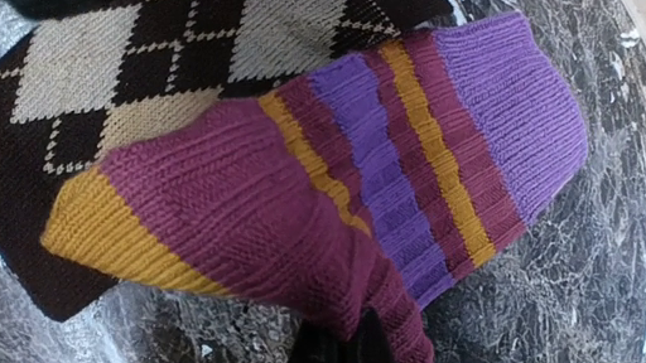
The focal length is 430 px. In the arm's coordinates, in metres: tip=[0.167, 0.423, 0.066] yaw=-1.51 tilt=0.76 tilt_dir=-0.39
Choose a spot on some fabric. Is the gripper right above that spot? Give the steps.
Fabric: pixel (234, 4)
Spot straight below the gripper: (267, 284)
Offset right in the picture ≈ -0.015 m
Offset up in the picture ≈ 0.087 m
Picture right, in the arm's axes = (cos(yaw), sin(yaw)) = (cos(-1.51), sin(-1.51)) = (0.061, -0.998)
Picture up, in the arm's axes = (-sin(yaw), cos(yaw)) = (0.998, 0.061)
Move = offset right × picture right + offset up × picture up = -0.015 × (0.061, -0.998) + 0.087 × (0.998, 0.061) = (0.086, 0.020) m
Target = tip + move = (0.167, 0.423) + (0.086, 0.020) = (0.253, 0.443) m
Distance to move = √(0.086² + 0.020²) = 0.088 m
Lined up (within 0.02 m)? 0.088 ≥ 0.02, so no
